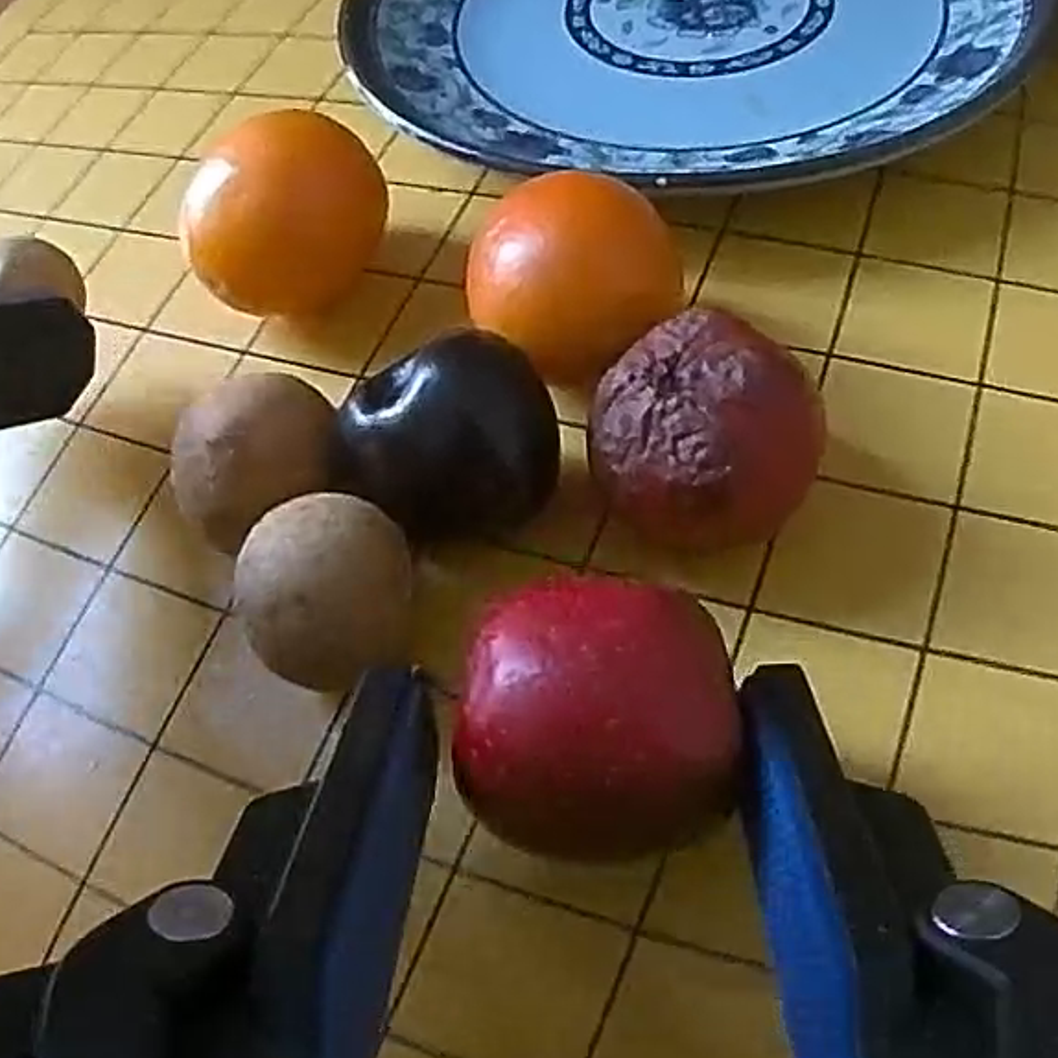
Query: Horizontal position check: is the dark purple plum right or left of the wrinkled dark-red fruit at <706, 428> in the image?
Result: left
Query: Which way does the red fruit at <596, 738> need to move relative to the camera to reach the empty blue-patterned plate at <402, 74>, farther or closer?
Result: farther
Query: Judging by the image, which way, down or up, should the dark purple plum go to reach the empty blue-patterned plate at <402, 74>?
Result: up
Query: To reach where the dark purple plum sits, must the empty blue-patterned plate at <402, 74> move closer to the camera or farther from the camera?
Result: closer
Query: In camera terms, the target is the wrinkled dark-red fruit at <706, 428>: what left/right, up/down and forward/back move should the red fruit at <596, 738> make to get there?
Result: right by 1.3 cm, up by 2.7 cm, forward by 3.2 cm
